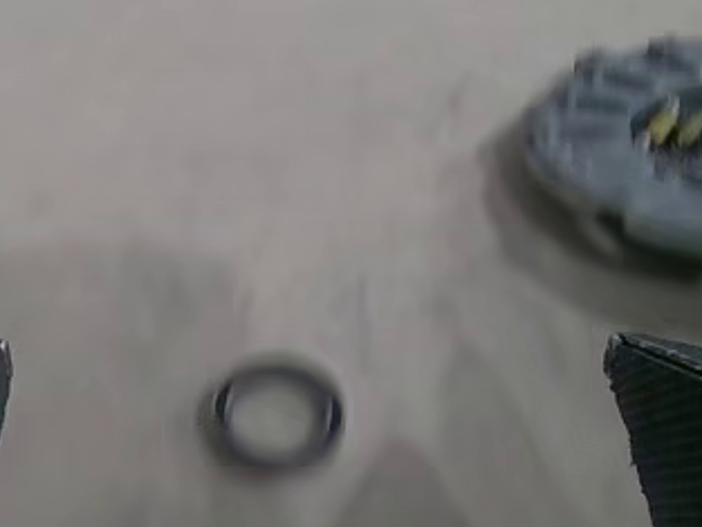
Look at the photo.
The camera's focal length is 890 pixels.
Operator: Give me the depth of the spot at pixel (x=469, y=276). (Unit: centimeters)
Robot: about 15.8 cm
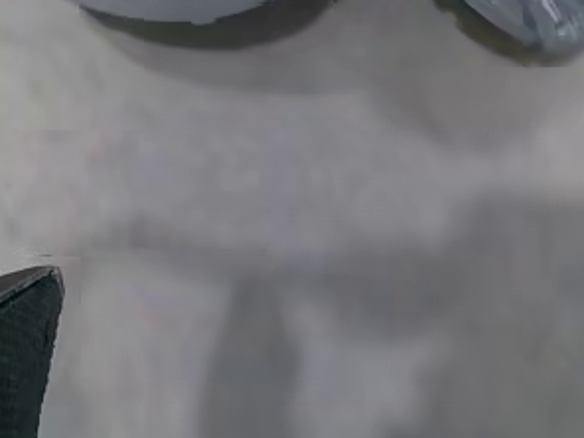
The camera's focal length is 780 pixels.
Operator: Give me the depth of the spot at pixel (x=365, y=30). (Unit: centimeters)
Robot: about 21.6 cm
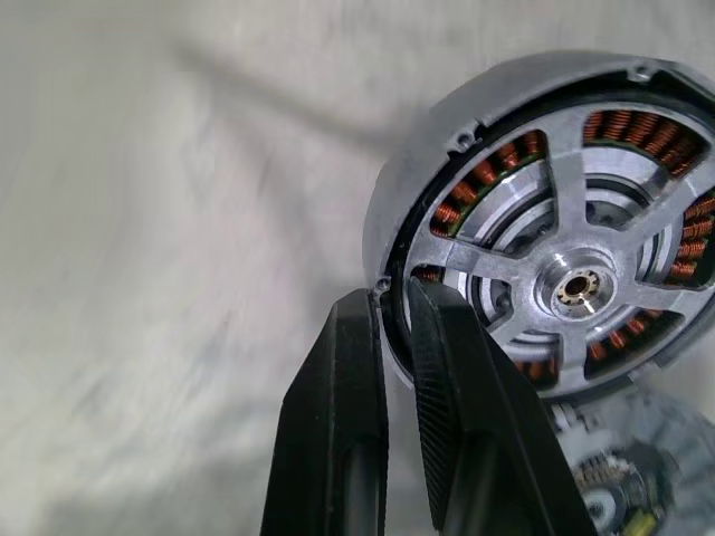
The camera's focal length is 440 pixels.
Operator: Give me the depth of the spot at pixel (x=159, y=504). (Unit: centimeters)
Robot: about 14.0 cm
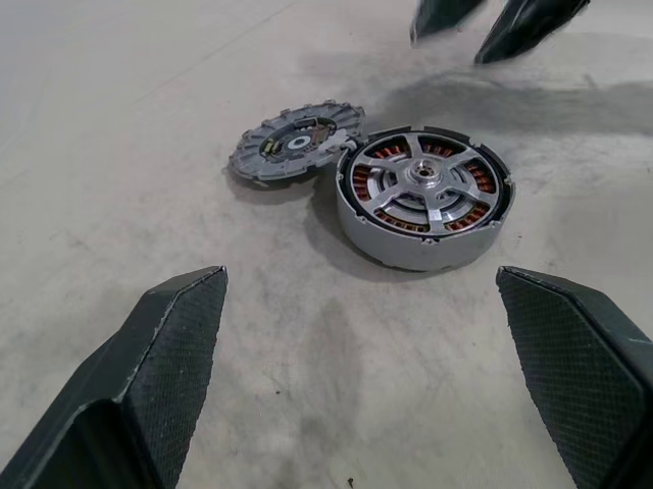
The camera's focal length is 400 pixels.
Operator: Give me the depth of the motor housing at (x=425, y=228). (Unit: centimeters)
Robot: about 18.9 cm
